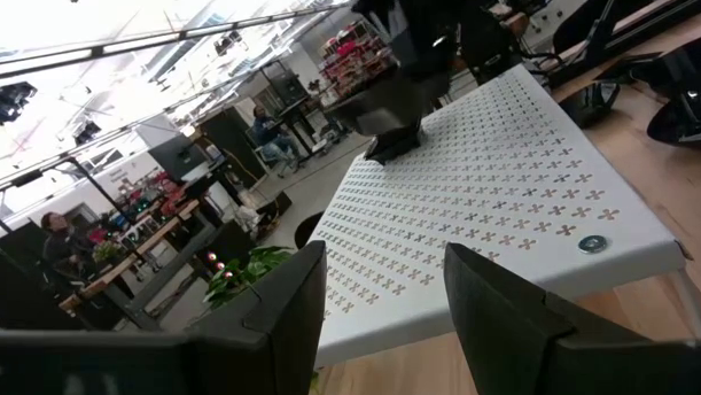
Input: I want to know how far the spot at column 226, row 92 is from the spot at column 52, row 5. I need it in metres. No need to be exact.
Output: 1.74 metres
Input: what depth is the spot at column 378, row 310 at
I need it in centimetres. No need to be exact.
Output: 22 centimetres
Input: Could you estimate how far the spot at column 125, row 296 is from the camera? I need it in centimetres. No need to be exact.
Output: 281 centimetres
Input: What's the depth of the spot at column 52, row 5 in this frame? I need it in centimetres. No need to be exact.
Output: 292 centimetres
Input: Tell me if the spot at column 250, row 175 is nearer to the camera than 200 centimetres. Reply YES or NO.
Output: NO
